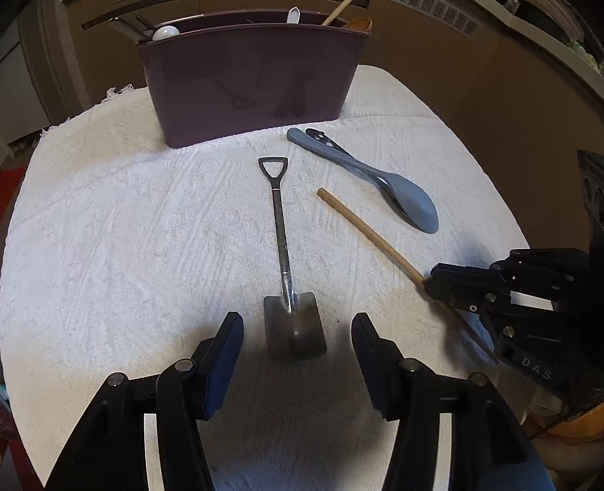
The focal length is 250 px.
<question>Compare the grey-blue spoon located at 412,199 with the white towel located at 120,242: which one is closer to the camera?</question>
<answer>Pretty sure it's the white towel.</answer>
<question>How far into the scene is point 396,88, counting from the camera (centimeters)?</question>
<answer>It's 31.4 centimeters away.</answer>
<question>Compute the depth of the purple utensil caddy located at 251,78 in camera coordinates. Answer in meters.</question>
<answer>I'd estimate 0.155 meters.</answer>
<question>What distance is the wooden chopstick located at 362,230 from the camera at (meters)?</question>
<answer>Maybe 0.175 meters.</answer>
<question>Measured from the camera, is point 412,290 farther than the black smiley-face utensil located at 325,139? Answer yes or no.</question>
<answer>No.</answer>
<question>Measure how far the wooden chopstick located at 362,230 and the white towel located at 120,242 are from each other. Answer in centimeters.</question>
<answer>About 17.6 centimeters, straight-line.</answer>
